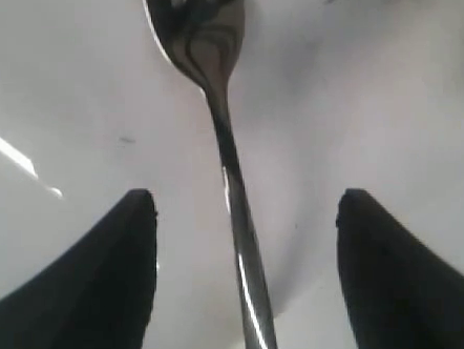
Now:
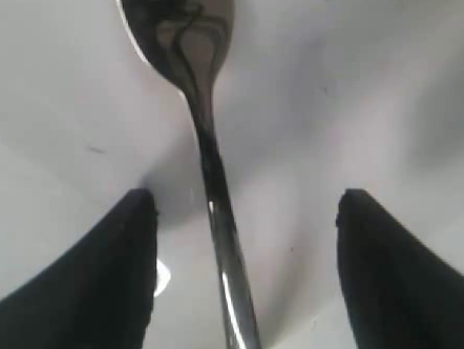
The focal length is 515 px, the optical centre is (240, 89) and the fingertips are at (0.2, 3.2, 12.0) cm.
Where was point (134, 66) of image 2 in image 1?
[158, 65]
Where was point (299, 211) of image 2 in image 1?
[303, 192]
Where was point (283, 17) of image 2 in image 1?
[287, 22]
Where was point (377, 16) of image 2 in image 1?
[367, 19]
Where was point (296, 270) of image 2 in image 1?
[301, 243]
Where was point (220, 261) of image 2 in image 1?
[237, 244]
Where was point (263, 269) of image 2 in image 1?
[272, 243]
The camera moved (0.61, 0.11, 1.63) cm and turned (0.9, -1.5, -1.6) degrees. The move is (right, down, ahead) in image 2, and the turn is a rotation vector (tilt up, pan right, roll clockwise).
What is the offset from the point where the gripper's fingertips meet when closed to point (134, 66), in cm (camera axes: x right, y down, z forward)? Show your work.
Same point in image 1: (158, 65)
Lens distortion: small
Corrected for the turn = (158, 65) rotated by (-0.9, 1.5, 1.6) degrees = (172, 71)
Disparity in x = 172 - 134 = 38 px
Pixels from centre = 172 - 240 = -68 px
Depth = (focal length * move right - pixels from centre * move ahead) / disparity = (515 * 0.61 - (-68) * 1.63) / 38 = (314.15 - (-110.84)) / 38 = 424.99 / 38 = 11.2 cm
Right of the camera = (x - centre x) * depth / focal length = (134 - 240) * 11.2 / 515 = -2.3 cm
Down from the camera = (y - centre y) * depth / focal length = (66 - 89) * 11.2 / 515 = -0.5 cm
From the fingertips = (right, down, depth) - fingertips = (-2.3, -0.5, 11.2) - (0.2, 3.2, 12.0) = (-2.5, -3.7, -0.8) cm
Between the fingers? no
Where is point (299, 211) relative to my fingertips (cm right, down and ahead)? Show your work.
Same point in image 1: (303, 192)
Lens distortion: small
Corrected for the turn = (303, 192) rotated by (-0.9, 1.5, 1.6) degrees = (314, 203)
Disparity in x = 314 - 299 = 15 px
Pixels from centre = 314 - 240 = 74 px
Depth = (focal length * move right - pixels from centre * move ahead) / disparity = (515 * 0.61 - 74 * 1.63) / 15 = (314.15 - 120.62) / 15 = 193.53 / 15 = 12.9 cm
Right of the camera = (x - centre x) * depth / focal length = (299 - 240) * 12.9 / 515 = 1.5 cm
Down from the camera = (y - centre y) * depth / focal length = (211 - 89) * 12.9 / 515 = 3.1 cm
From the fingertips = (right, down, depth) - fingertips = (1.5, 3.1, 12.9) - (0.2, 3.2, 12.0) = (1.3, -0.1, 0.9) cm
Between the fingers? maybe
